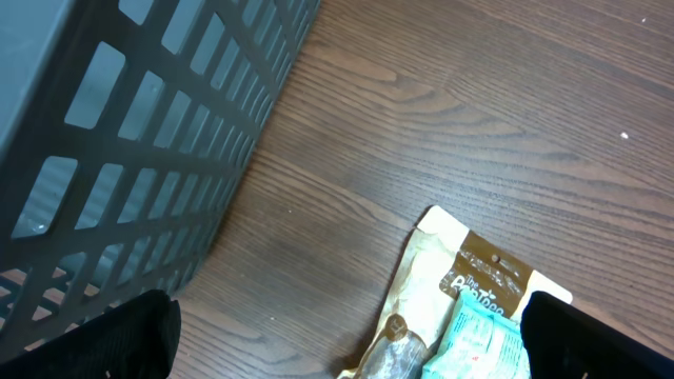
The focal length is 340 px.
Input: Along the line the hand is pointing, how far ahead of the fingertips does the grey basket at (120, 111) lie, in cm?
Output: 5.3 cm.
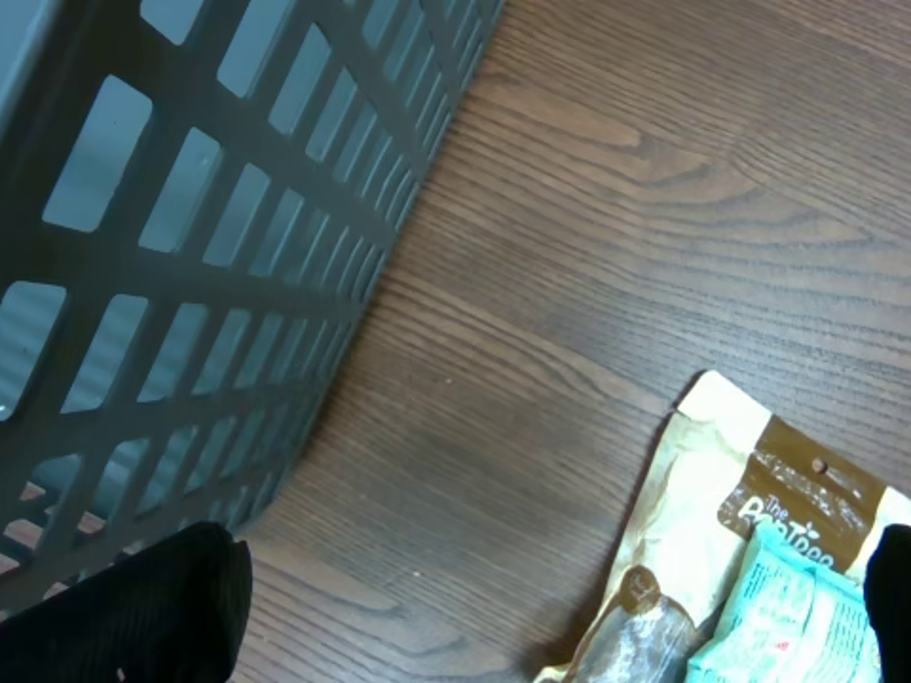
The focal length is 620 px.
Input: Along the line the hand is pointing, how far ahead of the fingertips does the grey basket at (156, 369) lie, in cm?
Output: 6.8 cm.
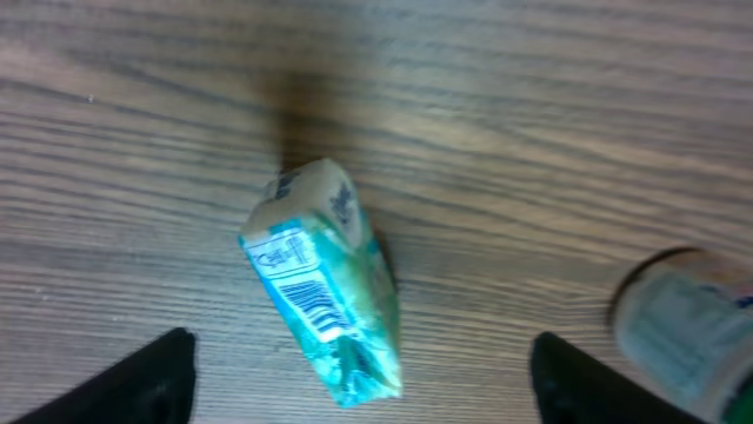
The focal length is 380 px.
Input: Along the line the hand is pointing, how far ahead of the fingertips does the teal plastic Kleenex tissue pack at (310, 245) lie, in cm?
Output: 1.7 cm.
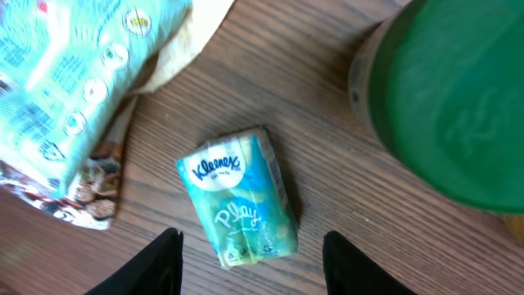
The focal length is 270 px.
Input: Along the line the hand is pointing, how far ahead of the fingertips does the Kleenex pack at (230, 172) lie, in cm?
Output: 5.5 cm.
